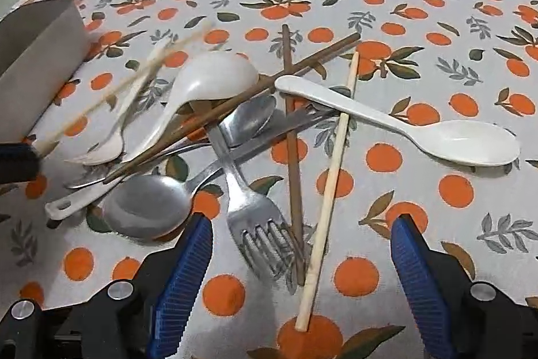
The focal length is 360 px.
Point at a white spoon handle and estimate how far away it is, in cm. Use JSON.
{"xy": [295, 86], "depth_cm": 23.0}
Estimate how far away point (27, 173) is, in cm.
16.1
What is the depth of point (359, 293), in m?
0.150
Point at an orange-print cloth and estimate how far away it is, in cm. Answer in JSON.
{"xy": [462, 18], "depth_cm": 29.5}
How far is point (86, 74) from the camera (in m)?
0.271
